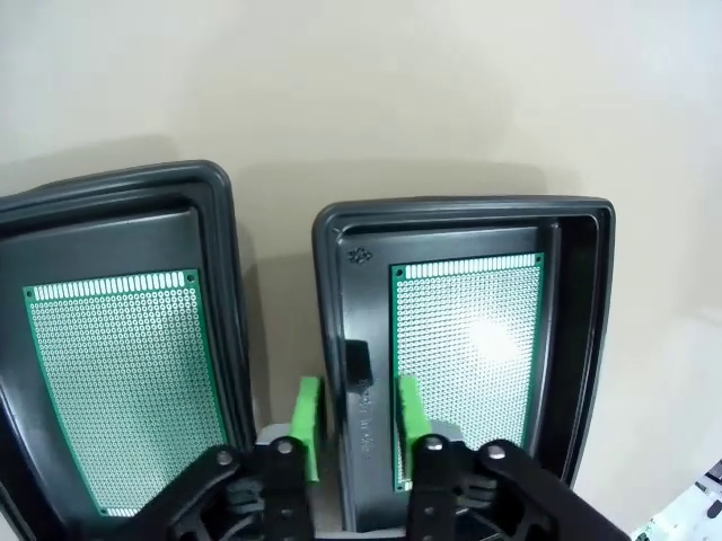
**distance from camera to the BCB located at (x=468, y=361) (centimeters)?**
18.1cm.

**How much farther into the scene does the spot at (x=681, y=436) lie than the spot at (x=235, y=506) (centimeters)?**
20.1cm.

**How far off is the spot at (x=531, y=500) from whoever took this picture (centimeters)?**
7.9cm.

